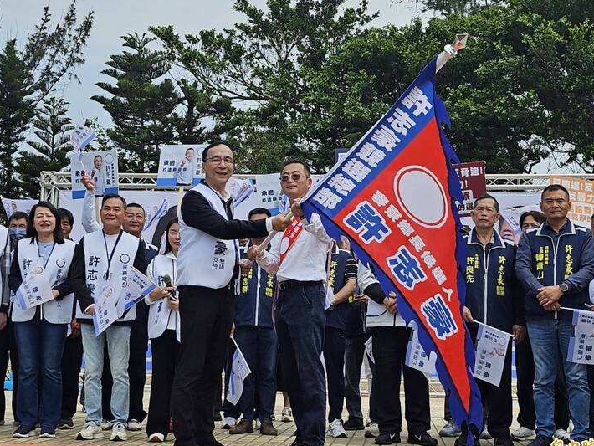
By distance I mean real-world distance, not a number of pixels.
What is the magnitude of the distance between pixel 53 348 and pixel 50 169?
70.0 feet

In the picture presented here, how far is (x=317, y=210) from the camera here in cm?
489

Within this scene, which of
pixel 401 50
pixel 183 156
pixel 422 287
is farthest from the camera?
pixel 401 50

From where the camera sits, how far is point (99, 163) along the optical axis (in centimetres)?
1020

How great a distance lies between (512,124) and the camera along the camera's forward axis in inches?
896

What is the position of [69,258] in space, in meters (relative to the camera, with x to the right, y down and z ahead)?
(-1.93, 0.30, 7.34)

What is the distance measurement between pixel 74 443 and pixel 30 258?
1.60m

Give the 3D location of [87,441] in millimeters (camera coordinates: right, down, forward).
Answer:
(-1652, 1721, 6809)

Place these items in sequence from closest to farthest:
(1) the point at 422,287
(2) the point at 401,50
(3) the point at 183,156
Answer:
(1) the point at 422,287
(3) the point at 183,156
(2) the point at 401,50

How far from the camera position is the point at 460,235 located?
5015mm

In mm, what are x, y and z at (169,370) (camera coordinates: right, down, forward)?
(-1044, 1205, 7066)

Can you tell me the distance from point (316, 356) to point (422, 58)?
775 inches

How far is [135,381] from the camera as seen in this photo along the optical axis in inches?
308

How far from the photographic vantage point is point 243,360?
7300 millimetres

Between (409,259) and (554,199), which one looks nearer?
(409,259)

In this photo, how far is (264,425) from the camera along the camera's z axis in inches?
303

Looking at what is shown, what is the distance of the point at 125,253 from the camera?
285 inches

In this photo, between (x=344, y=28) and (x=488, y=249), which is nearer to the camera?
(x=488, y=249)

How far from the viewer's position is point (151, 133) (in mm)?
27735

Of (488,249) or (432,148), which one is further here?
(488,249)

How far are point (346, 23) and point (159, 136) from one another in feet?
23.3

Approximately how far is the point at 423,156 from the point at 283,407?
5.50 m

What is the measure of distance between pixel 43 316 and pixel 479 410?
3760 mm
